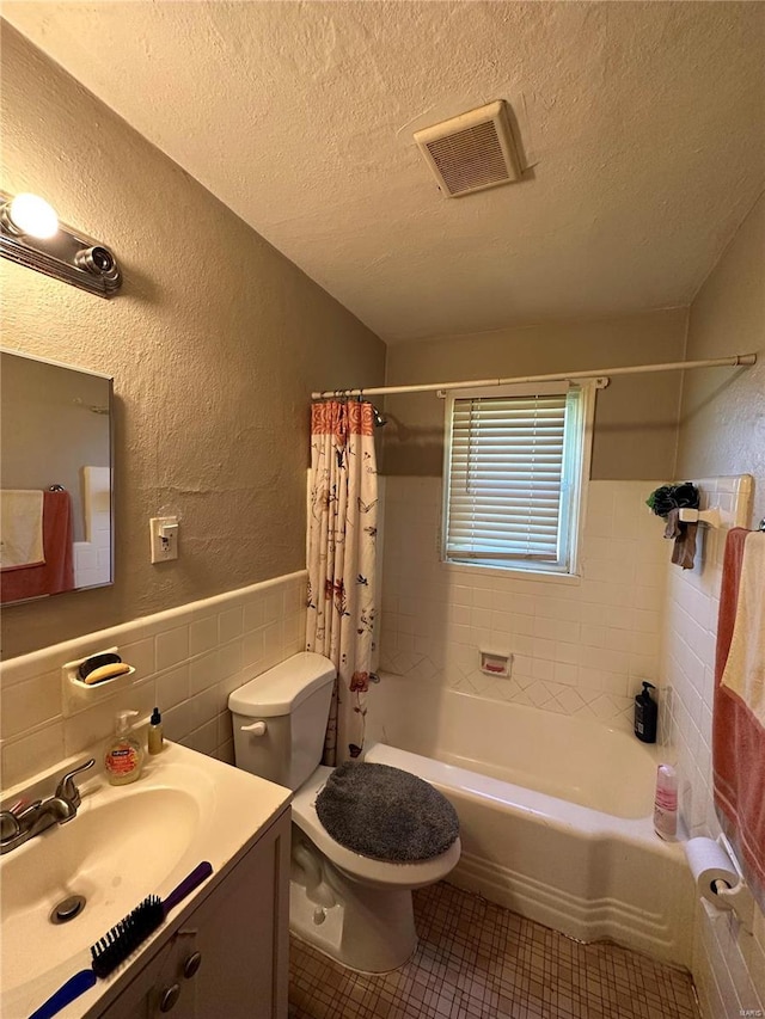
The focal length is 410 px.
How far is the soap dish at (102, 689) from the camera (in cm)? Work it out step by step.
Edge pixels: (61, 698), (135, 669)
Physical size ~ 17.4 cm
Size in pixels = sqrt((135 - 61)**2 + (698 - 669)**2) = 79 px
Distance = focal length * physical size / size in pixels = 410 * 17.4 / 79 = 90.3 cm
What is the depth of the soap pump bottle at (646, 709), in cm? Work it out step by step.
Edge pixels: (646, 681), (646, 744)
Physical size ~ 28.4 cm
Size in pixels = 744 - 681 = 63 px
Distance = focal length * physical size / size in pixels = 410 * 28.4 / 63 = 184.8 cm
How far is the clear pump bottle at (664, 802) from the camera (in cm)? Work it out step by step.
Edge pixels: (667, 764), (664, 841)
Physical size ~ 25.8 cm
Size in pixels = sqrt((667 - 664)**2 + (841 - 764)**2) = 77 px
Distance = focal length * physical size / size in pixels = 410 * 25.8 / 77 = 137.4 cm
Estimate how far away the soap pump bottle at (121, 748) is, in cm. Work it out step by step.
Edge pixels: (124, 710), (124, 785)
Physical size ~ 17.3 cm
Size in pixels = 785 - 710 = 75 px
Distance = focal length * physical size / size in pixels = 410 * 17.3 / 75 = 94.6 cm
